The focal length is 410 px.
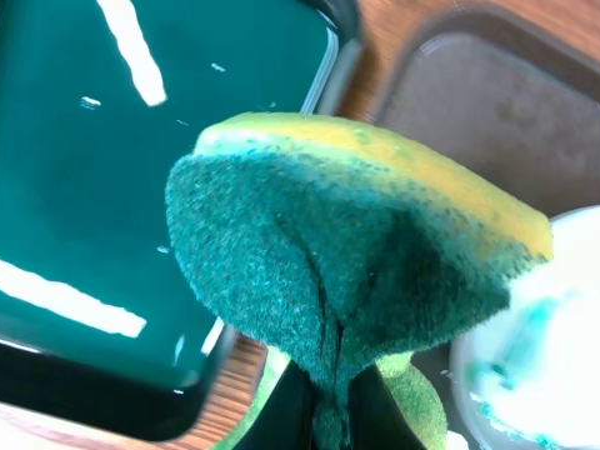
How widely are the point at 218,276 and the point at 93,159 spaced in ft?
0.624

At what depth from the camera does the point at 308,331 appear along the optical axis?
75 mm

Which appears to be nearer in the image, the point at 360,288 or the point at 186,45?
the point at 360,288

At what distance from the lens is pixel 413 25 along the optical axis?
0.227 m

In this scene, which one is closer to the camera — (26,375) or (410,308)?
(410,308)

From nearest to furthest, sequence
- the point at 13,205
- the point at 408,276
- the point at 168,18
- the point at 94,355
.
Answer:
the point at 408,276, the point at 168,18, the point at 13,205, the point at 94,355

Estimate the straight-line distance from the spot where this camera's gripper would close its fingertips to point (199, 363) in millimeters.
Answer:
197

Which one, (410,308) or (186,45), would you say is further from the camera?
(186,45)

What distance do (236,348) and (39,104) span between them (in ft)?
0.591

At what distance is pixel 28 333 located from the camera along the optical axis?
0.856 feet

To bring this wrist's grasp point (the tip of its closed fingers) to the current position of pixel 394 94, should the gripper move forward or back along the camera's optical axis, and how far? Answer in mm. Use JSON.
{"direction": "forward", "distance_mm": 138}

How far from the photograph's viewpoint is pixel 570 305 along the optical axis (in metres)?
0.248

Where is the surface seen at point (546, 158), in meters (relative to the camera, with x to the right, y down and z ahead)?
(0.157, -0.043, 0.244)

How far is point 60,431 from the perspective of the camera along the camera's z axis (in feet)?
0.933

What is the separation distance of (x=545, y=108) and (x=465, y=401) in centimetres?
20.4

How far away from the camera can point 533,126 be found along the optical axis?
0.786ft

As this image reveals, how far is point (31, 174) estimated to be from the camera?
23.8 cm

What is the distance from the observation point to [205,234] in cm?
8.2

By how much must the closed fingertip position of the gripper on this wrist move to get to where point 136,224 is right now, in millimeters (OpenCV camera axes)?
(-102, -34, 152)

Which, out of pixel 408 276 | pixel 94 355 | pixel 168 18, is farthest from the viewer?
pixel 94 355

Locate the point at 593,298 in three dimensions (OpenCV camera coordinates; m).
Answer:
(0.191, 0.048, 0.247)

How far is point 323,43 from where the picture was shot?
0.224m

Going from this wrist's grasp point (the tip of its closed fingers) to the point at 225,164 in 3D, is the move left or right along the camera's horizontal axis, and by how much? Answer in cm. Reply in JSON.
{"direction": "left", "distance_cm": 2.1}

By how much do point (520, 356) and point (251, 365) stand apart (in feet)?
0.584

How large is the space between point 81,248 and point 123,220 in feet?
0.098

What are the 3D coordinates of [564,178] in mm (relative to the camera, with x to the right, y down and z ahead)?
(172, -30, 248)

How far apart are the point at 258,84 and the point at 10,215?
0.159 metres
